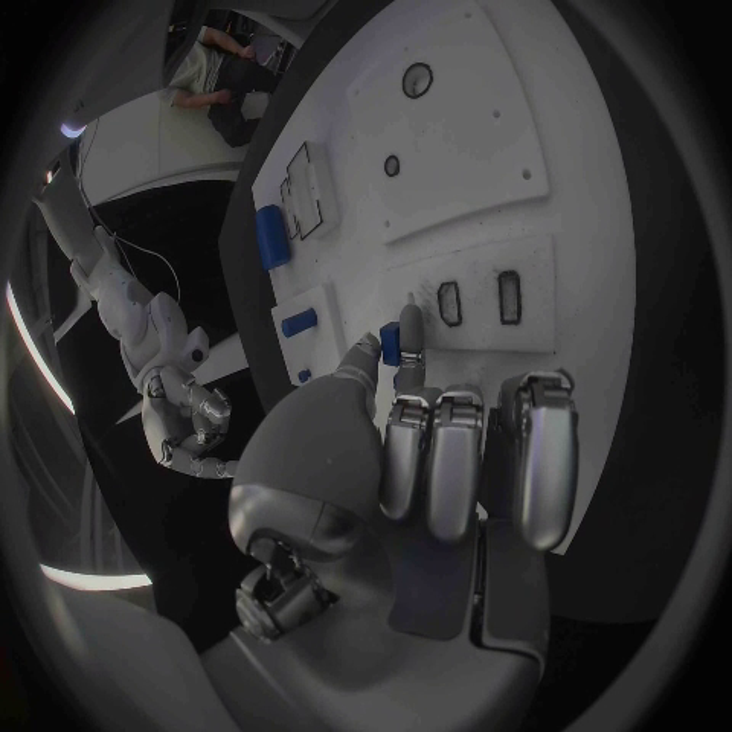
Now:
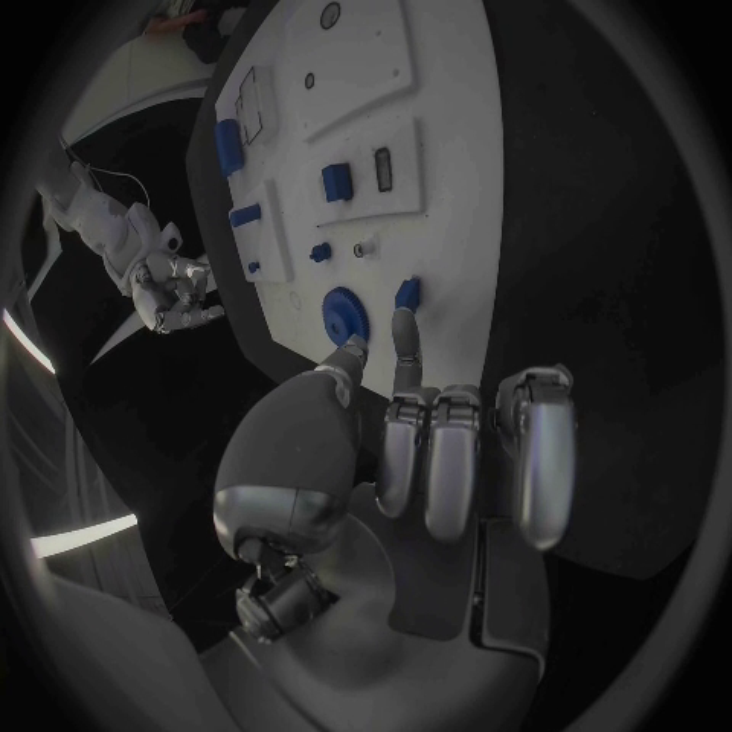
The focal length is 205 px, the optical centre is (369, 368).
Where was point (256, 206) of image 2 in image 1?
[311, 312]
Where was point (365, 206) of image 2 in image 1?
[478, 338]
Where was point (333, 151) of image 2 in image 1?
[432, 264]
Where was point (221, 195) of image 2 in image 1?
[262, 290]
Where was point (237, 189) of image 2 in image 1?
[281, 287]
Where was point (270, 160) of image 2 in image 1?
[328, 260]
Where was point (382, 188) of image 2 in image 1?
[505, 320]
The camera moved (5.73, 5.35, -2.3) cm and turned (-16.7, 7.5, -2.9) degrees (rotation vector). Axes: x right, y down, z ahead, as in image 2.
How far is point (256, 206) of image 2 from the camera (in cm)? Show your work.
In image 1: (311, 312)
Lens distortion: too large to triangulate
Estimated depth ≈ 20.4 cm
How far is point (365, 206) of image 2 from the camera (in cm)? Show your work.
In image 1: (478, 338)
Lens distortion: too large to triangulate
Estimated depth ≈ 13.9 cm
